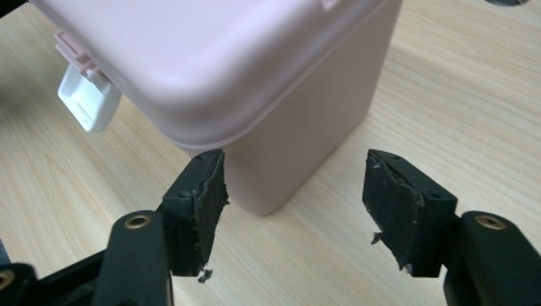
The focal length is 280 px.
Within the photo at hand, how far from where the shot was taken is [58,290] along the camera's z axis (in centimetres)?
5.7

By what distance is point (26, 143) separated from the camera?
0.294 meters

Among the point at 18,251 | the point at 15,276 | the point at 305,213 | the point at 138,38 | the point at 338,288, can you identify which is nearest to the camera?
the point at 15,276

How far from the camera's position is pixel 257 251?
0.683ft

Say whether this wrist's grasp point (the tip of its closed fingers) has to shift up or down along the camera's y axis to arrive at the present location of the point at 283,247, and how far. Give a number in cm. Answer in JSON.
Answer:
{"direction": "down", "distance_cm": 6.5}

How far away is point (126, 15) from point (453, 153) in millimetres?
239

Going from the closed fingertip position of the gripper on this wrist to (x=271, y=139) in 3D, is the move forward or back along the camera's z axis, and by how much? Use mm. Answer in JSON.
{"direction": "forward", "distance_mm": 23}

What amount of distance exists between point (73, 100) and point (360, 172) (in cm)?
20.5

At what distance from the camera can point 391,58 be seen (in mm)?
273

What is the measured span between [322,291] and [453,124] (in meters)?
0.173

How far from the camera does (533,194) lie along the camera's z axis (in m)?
0.197

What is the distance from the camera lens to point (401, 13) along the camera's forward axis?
30.0 centimetres

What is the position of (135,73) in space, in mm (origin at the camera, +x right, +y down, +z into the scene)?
(-49, -29, 102)

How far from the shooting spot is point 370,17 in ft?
0.438

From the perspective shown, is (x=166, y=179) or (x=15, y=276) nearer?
(x=15, y=276)

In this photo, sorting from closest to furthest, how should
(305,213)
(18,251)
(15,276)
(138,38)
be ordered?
(15,276) < (138,38) < (305,213) < (18,251)

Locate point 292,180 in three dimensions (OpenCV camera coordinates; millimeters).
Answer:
(16, 20, 200)

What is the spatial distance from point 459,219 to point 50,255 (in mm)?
293

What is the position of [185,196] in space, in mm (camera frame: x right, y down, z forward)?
(-21, 11, 68)

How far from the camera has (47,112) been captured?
0.311m

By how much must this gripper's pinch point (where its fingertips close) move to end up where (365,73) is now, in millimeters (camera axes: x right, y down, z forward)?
(53, -58, 66)

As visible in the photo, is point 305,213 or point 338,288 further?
point 305,213

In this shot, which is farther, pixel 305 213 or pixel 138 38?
pixel 305 213

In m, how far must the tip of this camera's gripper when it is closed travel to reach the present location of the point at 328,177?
0.121

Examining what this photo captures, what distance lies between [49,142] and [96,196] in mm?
99

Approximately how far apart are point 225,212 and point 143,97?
0.140 metres

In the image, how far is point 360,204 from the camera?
8.37 inches
